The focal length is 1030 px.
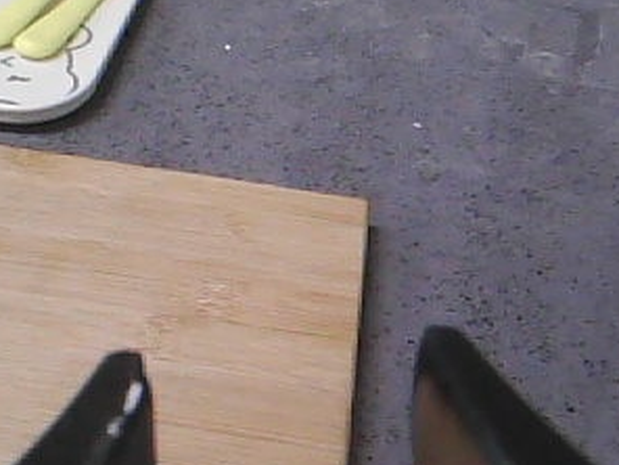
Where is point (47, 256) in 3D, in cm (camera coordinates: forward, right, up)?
(38.2, -9.8, -0.9)

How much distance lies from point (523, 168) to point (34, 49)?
250mm

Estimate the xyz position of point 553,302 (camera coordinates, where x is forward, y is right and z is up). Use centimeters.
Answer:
(41.7, 9.6, -2.7)

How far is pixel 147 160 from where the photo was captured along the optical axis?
0.46 m

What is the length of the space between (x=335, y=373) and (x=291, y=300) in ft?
0.12

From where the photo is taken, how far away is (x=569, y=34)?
2.002 feet

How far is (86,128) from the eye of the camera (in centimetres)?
47.6

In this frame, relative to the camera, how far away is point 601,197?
47.7 centimetres

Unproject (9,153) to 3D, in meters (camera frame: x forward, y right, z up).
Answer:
(0.428, -0.126, 0.033)

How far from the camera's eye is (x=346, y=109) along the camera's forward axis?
516 millimetres

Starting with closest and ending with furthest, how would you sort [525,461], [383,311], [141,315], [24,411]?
[525,461]
[24,411]
[141,315]
[383,311]

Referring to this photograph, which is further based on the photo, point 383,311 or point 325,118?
point 325,118

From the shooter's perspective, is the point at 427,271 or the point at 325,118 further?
the point at 325,118

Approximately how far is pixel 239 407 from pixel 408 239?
0.13m

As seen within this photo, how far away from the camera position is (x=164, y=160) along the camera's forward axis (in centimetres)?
46.4

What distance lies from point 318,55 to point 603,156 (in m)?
0.16

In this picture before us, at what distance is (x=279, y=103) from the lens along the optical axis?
1.688 ft

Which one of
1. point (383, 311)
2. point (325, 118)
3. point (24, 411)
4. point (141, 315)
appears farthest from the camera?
point (325, 118)

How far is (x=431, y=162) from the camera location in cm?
48.6

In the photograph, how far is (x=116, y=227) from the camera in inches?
15.67

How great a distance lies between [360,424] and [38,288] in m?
0.12

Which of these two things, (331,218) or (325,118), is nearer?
(331,218)

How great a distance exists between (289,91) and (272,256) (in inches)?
6.07
